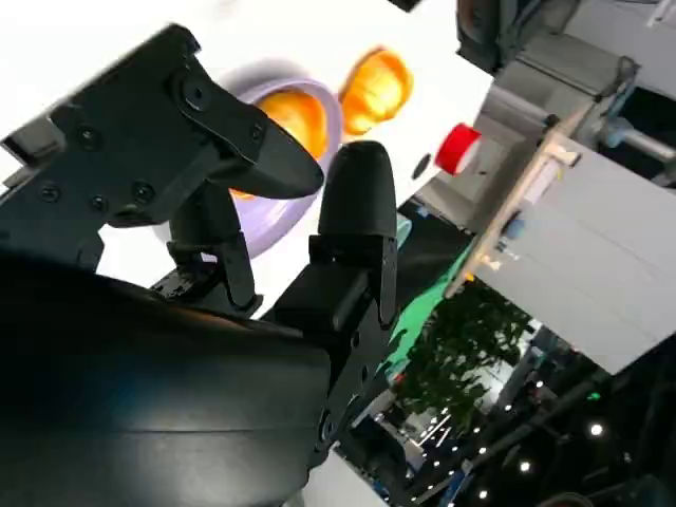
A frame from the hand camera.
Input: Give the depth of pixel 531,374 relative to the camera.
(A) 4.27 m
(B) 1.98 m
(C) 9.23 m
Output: (A)
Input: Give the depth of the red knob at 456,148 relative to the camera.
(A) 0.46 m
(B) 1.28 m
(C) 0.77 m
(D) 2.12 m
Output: (C)
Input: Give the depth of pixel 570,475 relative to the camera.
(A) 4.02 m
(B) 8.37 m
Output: (A)
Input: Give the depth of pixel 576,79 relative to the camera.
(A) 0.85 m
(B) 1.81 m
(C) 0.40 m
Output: (B)
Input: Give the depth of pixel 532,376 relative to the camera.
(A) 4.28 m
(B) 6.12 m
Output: (A)
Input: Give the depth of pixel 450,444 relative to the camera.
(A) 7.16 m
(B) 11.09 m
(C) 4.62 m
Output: (C)
